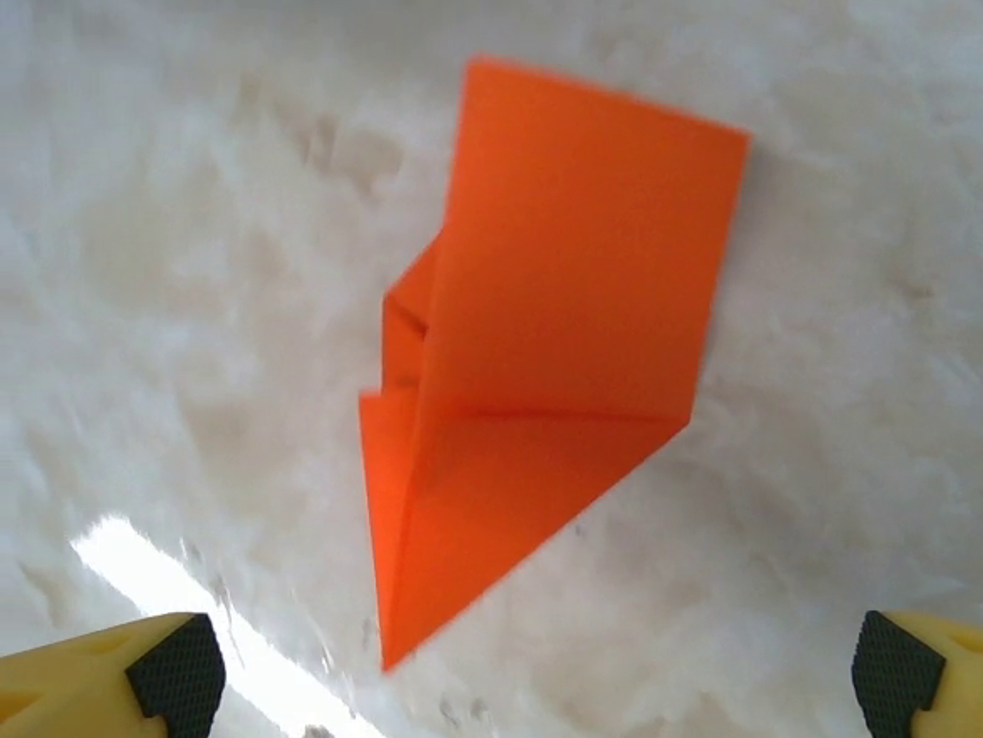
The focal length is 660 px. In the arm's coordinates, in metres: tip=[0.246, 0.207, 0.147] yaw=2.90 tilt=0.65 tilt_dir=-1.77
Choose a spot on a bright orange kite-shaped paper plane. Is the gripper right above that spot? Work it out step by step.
Bright orange kite-shaped paper plane: at (546, 326)
Spot straight below the gripper: (551, 576)
Error right in the picture ~ -0.001 m
Error up in the picture ~ 0.078 m
Picture right, in the arm's axes = (cos(yaw), sin(yaw)) = (cos(2.90), sin(2.90)) = (-0.971, 0.239)
Picture up, in the arm's axes = (-sin(yaw), cos(yaw)) = (-0.239, -0.971)
Move = error right * picture right + error up * picture up = -0.001 * (-0.971, 0.239) + 0.078 * (-0.239, -0.971) = (-0.018, -0.076) m
New position = tip + move = (0.246, 0.207) + (-0.018, -0.076) = (0.228, 0.131) m
Length of the move = sqrt((-0.018)**2 + (-0.076)**2) = 0.078 m
Lined up (within 0.02 m)? 0.078 >= 0.02, so no
